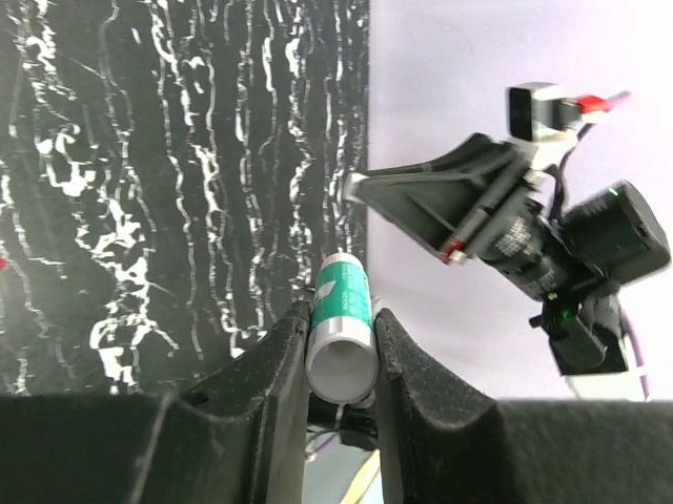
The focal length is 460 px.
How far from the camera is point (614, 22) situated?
1.985 ft

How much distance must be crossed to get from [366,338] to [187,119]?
333mm

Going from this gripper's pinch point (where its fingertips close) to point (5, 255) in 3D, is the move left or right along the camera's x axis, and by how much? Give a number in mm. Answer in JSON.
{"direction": "left", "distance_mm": 194}

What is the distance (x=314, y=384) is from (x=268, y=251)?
448 millimetres

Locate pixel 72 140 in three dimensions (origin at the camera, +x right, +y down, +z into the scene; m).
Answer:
(-0.170, -0.072, 0.295)

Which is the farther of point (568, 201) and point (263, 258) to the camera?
point (568, 201)

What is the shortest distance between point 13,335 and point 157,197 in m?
0.14

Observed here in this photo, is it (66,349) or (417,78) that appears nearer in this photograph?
(66,349)

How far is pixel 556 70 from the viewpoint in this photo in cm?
64.8

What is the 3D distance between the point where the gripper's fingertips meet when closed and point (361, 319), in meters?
0.03

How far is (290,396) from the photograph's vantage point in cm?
7.5

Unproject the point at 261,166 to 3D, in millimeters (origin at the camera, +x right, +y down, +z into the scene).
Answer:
(-80, -92, 491)

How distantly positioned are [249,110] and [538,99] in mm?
270

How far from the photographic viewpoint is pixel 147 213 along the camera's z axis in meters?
0.36

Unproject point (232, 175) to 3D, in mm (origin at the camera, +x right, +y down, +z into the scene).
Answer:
(-101, -75, 450)

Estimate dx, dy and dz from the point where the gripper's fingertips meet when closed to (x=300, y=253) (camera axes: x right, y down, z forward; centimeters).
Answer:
(-4.9, -1.7, 44.7)

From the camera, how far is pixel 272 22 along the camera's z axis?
1.563ft

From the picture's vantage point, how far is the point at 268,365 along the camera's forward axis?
92 mm

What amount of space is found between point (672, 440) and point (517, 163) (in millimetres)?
325

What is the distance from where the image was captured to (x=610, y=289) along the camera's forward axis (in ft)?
1.20

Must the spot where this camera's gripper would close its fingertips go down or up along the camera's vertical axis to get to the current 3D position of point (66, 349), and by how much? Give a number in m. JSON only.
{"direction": "down", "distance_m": 0.047}

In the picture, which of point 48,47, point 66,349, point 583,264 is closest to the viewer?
point 48,47

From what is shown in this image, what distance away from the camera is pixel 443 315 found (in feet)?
2.78

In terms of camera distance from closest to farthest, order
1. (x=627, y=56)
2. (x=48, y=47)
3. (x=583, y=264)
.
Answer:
(x=48, y=47) → (x=583, y=264) → (x=627, y=56)

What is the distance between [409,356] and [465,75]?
69.6 centimetres

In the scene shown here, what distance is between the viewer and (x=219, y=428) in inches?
1.26

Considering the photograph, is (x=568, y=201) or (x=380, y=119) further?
(x=380, y=119)
